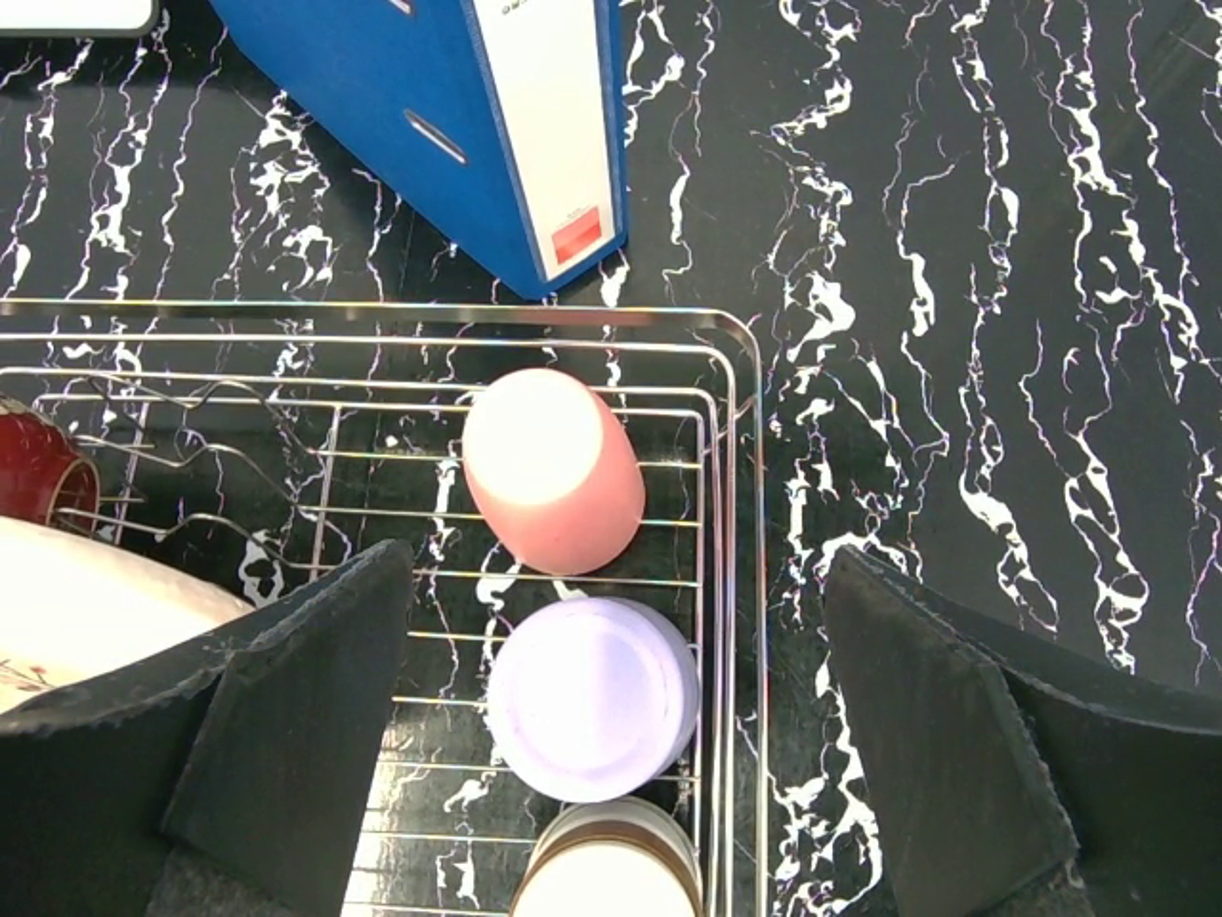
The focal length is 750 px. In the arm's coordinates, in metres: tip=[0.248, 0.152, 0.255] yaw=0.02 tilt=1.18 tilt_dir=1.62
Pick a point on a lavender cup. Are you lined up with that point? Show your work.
Lavender cup: pixel (589, 698)
Where the gripper would land, going straight down: (634, 616)
Gap right in the image ≈ -0.013 m
Gap up in the image ≈ -0.025 m
Image right, in the arm's axes = (cos(yaw), sin(yaw)) = (cos(0.02), sin(0.02)) = (1.000, 0.020)
Image up, in the arm's axes = (-sin(yaw), cos(yaw)) = (-0.020, 1.000)
Move = gap right × image right + gap up × image up = -0.013 × (1.000, 0.020) + (-0.025) × (-0.020, 1.000) = (-0.012, -0.025) m
New position = tip + move = (0.248, 0.152) + (-0.012, -0.025) = (0.236, 0.127) m
Length of the move = √((-0.012)² + (-0.025)²) = 0.028 m
Lined up (within 0.02 m)? 0.028 ≥ 0.02, so no
